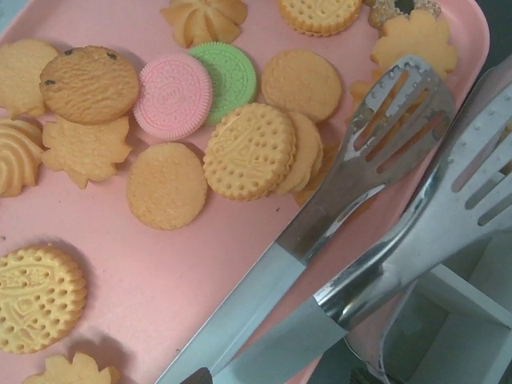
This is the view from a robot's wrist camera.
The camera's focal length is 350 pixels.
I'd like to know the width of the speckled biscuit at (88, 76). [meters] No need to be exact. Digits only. 0.04
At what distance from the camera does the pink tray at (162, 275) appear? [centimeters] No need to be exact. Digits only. 17
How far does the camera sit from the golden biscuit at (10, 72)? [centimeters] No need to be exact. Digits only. 17
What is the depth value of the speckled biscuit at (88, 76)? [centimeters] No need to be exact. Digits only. 16
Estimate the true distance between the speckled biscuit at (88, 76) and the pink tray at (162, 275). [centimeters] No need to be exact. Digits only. 10
